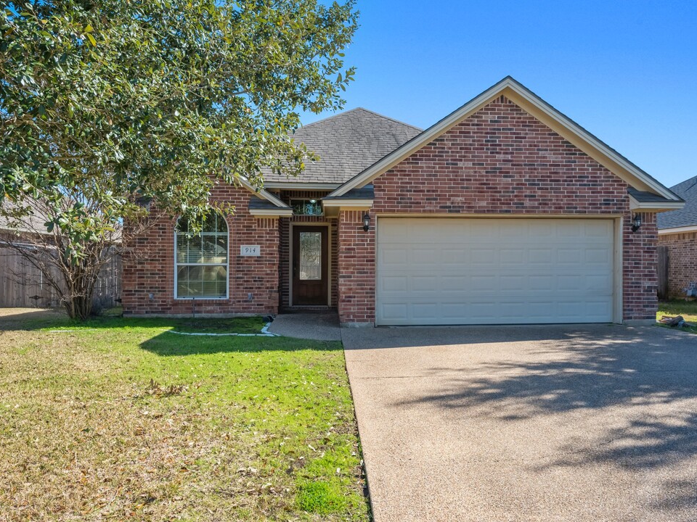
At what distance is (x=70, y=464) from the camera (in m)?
3.96

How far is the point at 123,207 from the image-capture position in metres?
5.75

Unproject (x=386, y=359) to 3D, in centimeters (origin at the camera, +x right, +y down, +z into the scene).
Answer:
(57, 147, 762)

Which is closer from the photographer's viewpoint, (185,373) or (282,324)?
(185,373)

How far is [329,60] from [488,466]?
848 cm

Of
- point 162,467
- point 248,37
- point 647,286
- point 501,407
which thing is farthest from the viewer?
point 647,286

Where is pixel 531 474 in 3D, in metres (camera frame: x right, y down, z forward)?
(1.33, 1.55, 3.67)

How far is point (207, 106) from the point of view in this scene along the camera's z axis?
7.42 m

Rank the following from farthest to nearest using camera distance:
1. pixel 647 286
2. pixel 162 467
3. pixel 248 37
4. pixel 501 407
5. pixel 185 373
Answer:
pixel 647 286 > pixel 248 37 > pixel 185 373 > pixel 501 407 > pixel 162 467

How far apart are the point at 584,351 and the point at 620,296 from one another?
11.4 feet

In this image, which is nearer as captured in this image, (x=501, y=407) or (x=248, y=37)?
(x=501, y=407)

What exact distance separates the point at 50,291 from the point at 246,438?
43.2 ft

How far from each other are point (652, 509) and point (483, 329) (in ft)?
23.6

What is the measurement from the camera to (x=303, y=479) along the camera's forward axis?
3648 mm

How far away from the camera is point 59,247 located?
1090 centimetres

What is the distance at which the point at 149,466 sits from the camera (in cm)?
391

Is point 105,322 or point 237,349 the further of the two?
point 105,322

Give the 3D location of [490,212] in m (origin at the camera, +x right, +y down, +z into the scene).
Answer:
(2.94, -1.00, 10.49)

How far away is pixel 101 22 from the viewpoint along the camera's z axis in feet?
20.2

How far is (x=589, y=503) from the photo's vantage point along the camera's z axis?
10.7ft

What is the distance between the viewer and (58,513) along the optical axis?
3258 millimetres

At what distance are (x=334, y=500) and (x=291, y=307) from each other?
35.8 feet

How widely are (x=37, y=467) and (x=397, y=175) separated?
804 centimetres
